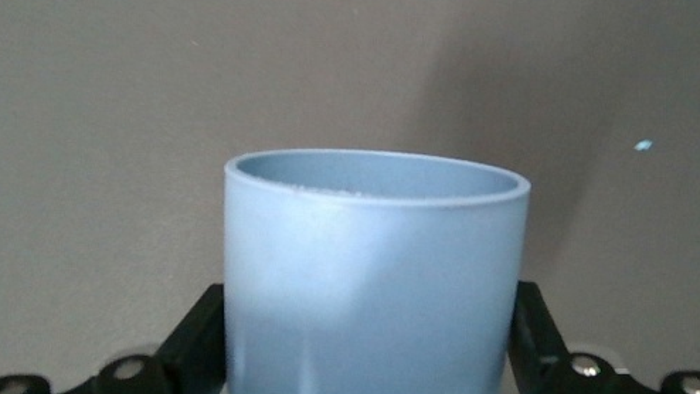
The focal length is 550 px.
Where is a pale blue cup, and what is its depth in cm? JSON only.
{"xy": [373, 262], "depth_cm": 10.5}
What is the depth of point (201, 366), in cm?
12.7
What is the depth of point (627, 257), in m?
0.29
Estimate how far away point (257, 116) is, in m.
0.28
